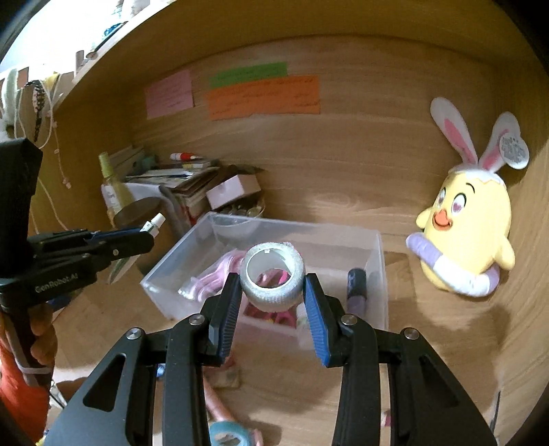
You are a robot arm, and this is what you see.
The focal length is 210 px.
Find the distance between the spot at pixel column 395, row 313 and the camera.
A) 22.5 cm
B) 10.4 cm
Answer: A
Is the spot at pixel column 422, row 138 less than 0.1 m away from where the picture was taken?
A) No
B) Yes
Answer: A
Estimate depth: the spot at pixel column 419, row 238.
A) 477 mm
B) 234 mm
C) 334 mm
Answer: B
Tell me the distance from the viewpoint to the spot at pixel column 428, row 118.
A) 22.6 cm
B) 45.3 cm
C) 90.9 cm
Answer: A
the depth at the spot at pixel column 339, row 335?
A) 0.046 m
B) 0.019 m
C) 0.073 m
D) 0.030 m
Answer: C
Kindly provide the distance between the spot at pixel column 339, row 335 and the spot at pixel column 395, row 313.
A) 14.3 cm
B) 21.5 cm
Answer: B
